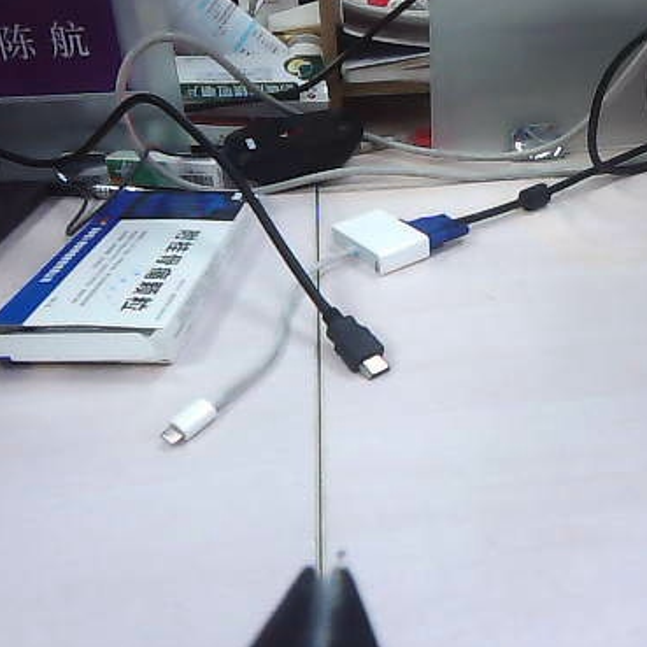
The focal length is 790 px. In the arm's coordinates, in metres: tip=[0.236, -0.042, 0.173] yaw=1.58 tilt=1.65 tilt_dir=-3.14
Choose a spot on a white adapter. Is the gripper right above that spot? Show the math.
White adapter: at (379, 242)
Where the gripper would land: below the image
Offset right in the image: about -0.016 m
Offset up in the image: about 0.398 m
Image right, in the arm's axes = (cos(yaw), sin(yaw)) = (cos(1.58), sin(1.58)) = (-0.009, 1.000)
Image up, in the arm's axes = (-sin(yaw), cos(yaw)) = (-1.000, -0.009)
Move = offset right * image right + offset up * image up = -0.016 * (-0.009, 1.000) + 0.398 * (-1.000, -0.009) = (-0.398, -0.020) m
Goal = tip + move = (0.236, -0.042) + (-0.398, -0.020) = (-0.162, -0.062) m
Distance to move = sqrt((-0.398)^2 + (-0.020)^2) = 0.399 m
Lined up (within 0.02 m)? 0.399 >= 0.02, so no
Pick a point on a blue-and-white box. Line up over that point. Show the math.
Blue-and-white box: at (127, 277)
Where the gripper would land: below the image
Offset right in the image: about -0.160 m
Offset up in the image: about 0.345 m
Image right, in the arm's axes = (cos(yaw), sin(yaw)) = (cos(1.58), sin(1.58)) = (-0.009, 1.000)
Image up, in the arm's axes = (-sin(yaw), cos(yaw)) = (-1.000, -0.009)
Move = offset right * image right + offset up * image up = -0.160 * (-0.009, 1.000) + 0.345 * (-1.000, -0.009) = (-0.344, -0.163) m
Goal = tip + move = (0.236, -0.042) + (-0.344, -0.163) = (-0.108, -0.205) m
Distance to move = sqrt((-0.344)^2 + (-0.163)^2) = 0.381 m
Lined up already (within 0.02 m)? 0.381 >= 0.02, so no
